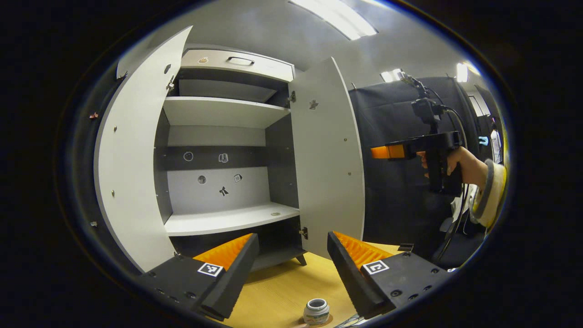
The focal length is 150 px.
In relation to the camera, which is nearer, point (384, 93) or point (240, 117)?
point (240, 117)

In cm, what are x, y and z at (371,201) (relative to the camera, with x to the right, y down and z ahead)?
(72.6, 36.4, 112.8)

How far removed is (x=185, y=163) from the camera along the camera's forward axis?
0.522m

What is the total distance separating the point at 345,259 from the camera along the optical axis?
0.270ft

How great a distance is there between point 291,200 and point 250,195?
0.759 ft

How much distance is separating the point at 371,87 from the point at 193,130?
1.459 m

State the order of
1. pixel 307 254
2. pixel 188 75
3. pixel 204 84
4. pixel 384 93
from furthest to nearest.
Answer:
pixel 384 93 > pixel 307 254 > pixel 204 84 > pixel 188 75

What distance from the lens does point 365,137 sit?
1109 millimetres

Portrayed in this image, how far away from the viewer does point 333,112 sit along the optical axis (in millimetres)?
385

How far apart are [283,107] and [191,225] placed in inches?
23.88

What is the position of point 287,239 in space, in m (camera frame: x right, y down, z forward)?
(-0.013, 0.397, 0.613)

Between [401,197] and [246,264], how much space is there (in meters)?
1.326

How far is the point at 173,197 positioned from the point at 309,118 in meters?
0.673

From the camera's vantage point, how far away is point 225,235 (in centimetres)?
57.6

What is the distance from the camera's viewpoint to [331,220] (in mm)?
406

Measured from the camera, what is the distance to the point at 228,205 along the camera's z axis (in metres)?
0.622

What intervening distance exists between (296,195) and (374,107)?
1.130 metres

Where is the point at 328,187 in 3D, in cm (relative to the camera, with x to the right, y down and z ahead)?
(11.3, 7.3, 41.6)

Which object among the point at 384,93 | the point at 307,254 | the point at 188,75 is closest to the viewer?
the point at 188,75

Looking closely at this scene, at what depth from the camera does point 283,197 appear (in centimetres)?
64.0

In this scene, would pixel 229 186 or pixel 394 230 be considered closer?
pixel 229 186

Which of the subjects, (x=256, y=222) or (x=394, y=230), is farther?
(x=394, y=230)

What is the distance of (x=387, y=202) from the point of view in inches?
41.20
